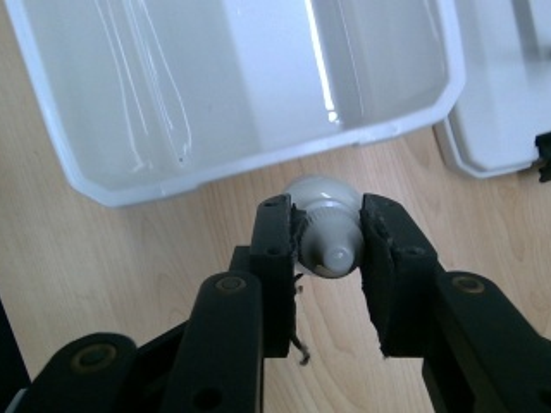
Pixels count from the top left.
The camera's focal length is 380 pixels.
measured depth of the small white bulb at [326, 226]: 3.8 inches
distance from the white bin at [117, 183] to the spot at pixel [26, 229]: 6.7 inches
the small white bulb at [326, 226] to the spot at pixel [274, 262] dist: 0.9 inches
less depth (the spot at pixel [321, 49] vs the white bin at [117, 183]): The white bin at [117, 183]
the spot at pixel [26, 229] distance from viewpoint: 11.5 inches
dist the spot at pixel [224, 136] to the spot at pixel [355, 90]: 4.1 inches
